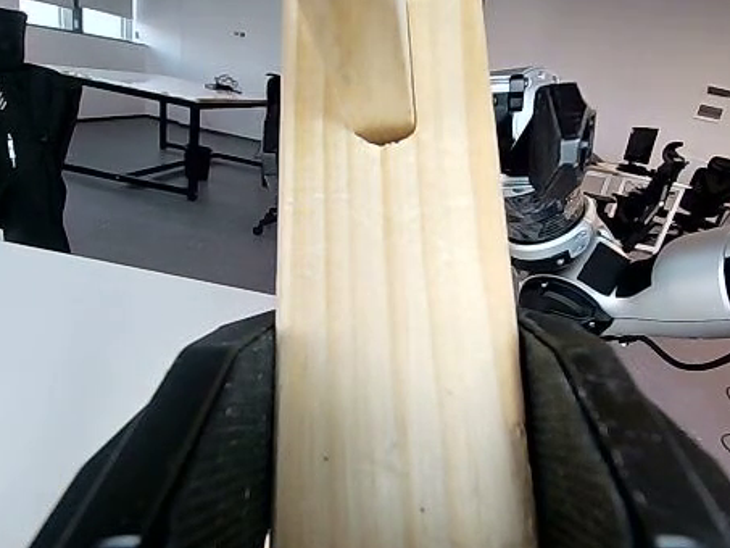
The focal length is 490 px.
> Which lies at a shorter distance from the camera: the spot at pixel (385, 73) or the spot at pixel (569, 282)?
The spot at pixel (385, 73)
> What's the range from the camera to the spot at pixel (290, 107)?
Around 9.7 centimetres
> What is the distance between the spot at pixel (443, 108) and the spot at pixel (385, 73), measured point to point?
Around 1.6 centimetres
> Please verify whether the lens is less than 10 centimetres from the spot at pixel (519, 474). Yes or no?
Yes
